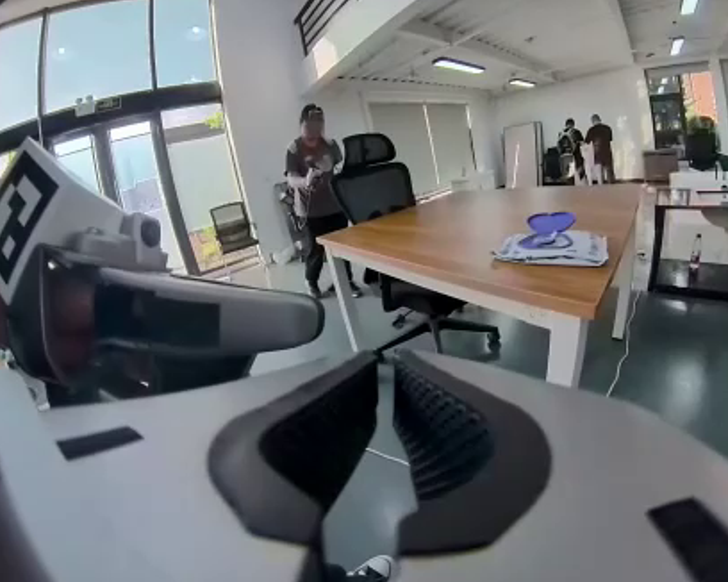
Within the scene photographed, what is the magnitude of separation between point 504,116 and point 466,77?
1.628 m

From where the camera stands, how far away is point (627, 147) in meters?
3.137

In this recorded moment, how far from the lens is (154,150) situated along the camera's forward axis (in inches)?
116.29

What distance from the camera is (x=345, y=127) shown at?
3.932m

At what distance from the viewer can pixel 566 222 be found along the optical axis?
1.598 feet

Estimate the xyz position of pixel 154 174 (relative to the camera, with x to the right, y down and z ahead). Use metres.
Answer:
(-3.040, -1.478, 3.076)

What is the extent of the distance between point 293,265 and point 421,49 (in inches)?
141.57

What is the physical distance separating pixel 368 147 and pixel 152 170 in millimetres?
3628

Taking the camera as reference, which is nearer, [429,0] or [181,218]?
[429,0]

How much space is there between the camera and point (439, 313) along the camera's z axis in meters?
1.065

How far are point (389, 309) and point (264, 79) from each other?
3944 millimetres

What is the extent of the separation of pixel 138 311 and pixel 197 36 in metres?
4.968

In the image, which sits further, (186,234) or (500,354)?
(186,234)

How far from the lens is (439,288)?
60.7 centimetres

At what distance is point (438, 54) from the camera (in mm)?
2826

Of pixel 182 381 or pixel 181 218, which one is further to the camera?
pixel 181 218

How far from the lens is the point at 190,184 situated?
11.123 feet

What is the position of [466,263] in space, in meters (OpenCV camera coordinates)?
(0.223, -0.055, 0.564)

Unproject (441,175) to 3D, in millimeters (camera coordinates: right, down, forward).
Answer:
(1651, -2388, 5166)

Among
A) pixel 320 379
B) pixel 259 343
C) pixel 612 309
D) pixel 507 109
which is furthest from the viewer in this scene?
pixel 507 109

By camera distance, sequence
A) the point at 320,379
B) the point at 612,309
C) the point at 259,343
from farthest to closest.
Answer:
the point at 612,309 > the point at 259,343 > the point at 320,379

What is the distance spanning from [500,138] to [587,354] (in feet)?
19.809

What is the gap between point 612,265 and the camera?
378 millimetres
